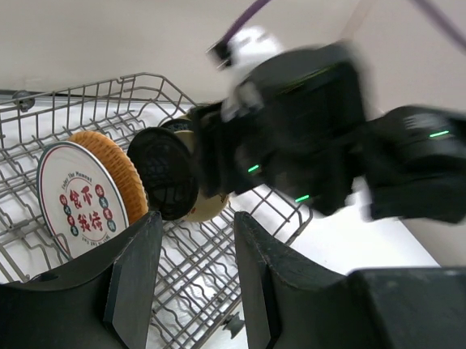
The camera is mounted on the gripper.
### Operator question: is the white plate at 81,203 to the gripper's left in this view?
Yep.

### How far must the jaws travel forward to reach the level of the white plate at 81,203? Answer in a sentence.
Counting only the direction the gripper points, the white plate at 81,203 is ahead of the jaw tips by 0.15 m.

